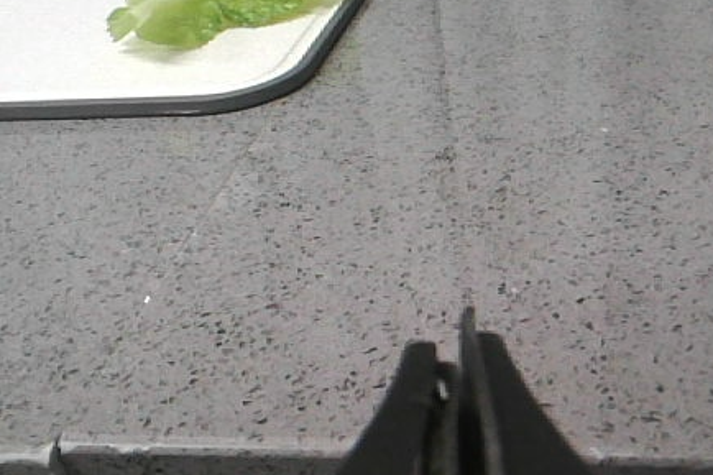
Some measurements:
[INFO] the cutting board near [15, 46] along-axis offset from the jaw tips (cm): 36.2
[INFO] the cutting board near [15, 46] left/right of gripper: left
